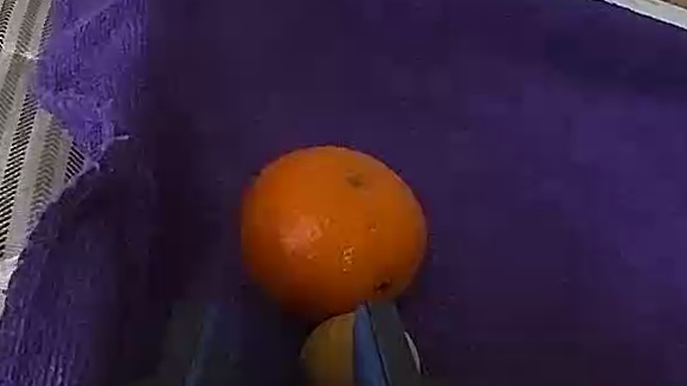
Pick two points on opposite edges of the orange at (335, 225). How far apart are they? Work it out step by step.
Physical span ≈ 4.1 cm
Endpoints: (243, 262), (415, 195)
Apparent span = √((415 - 243)² + (262 - 195)²) = 185 px
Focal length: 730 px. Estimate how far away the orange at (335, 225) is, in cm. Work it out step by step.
Depth = focal length × physical span / apparent span = 730 × 4.1 / 185 = 16.2 cm
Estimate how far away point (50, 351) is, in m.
0.108
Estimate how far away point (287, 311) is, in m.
0.159
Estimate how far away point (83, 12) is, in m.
0.191
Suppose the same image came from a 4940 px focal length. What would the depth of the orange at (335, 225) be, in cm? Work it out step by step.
Depth = focal length × physical span / apparent span = 4940 × 4.1 / 185 = 109.5 cm
